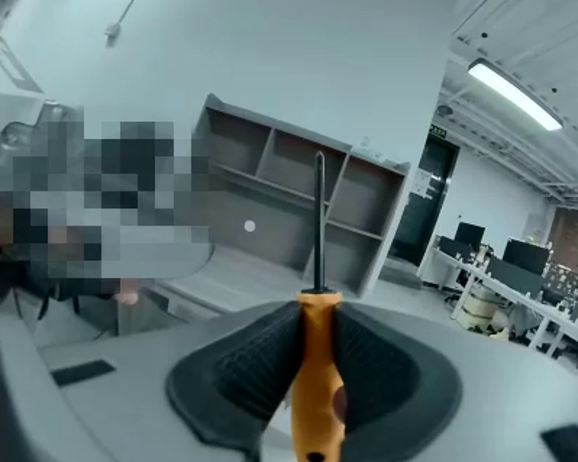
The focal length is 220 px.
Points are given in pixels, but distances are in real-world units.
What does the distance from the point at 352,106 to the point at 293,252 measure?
0.720m

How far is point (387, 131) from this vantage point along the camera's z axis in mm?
842

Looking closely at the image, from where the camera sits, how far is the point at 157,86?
0.919m

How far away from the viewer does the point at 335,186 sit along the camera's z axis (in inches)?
32.98

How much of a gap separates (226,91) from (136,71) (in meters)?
0.604

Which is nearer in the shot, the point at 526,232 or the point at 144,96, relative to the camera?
the point at 144,96

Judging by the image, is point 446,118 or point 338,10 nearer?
point 338,10

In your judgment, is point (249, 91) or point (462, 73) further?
point (462, 73)

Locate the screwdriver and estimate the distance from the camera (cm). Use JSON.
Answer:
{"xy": [315, 381], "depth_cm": 11.6}

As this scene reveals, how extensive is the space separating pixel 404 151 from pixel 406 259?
128.85 inches

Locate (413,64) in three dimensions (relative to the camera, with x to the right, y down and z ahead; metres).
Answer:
(0.577, -0.789, 0.746)

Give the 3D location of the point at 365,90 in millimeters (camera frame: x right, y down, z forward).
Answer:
(333, -629, 811)

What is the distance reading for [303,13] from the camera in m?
0.751

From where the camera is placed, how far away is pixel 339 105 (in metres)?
0.843

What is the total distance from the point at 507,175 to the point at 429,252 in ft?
7.289

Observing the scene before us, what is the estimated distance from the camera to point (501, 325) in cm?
219.1

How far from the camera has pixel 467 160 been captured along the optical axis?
9.638 feet

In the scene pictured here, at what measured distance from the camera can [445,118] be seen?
8.601ft
